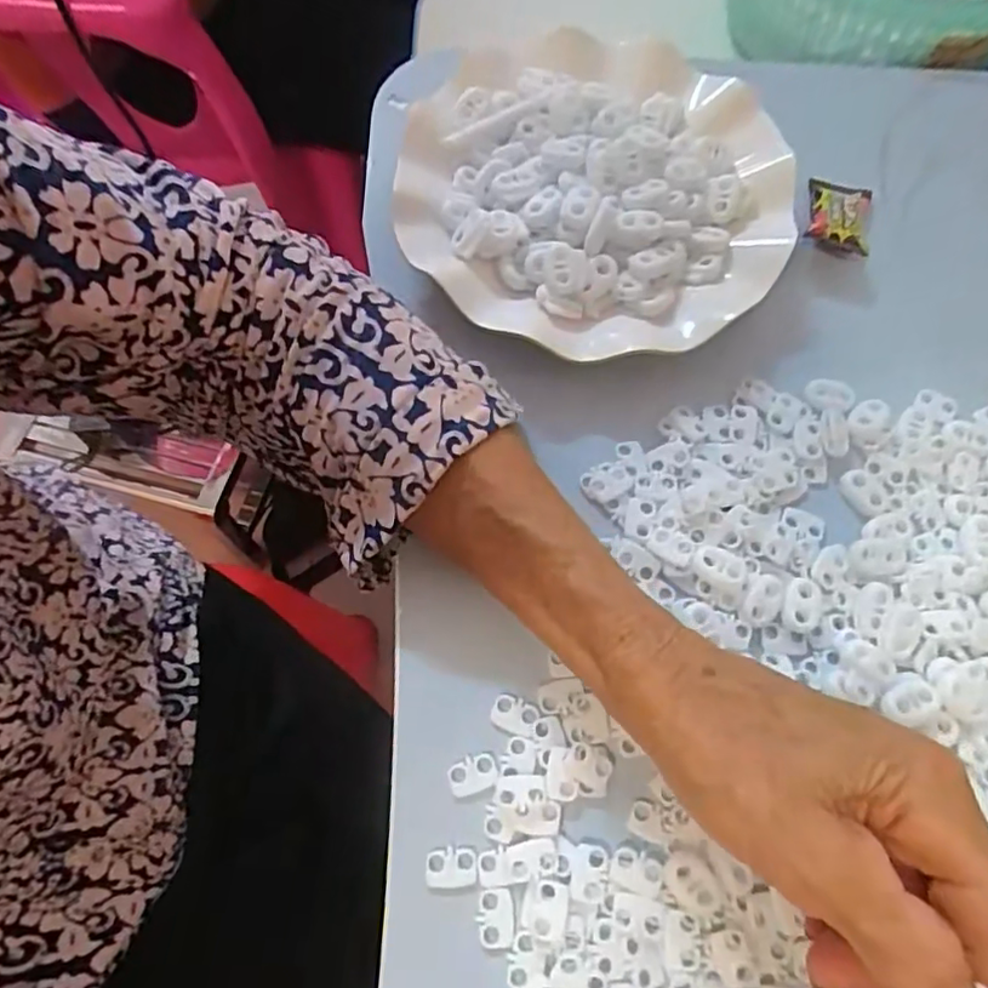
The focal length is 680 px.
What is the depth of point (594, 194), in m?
0.31
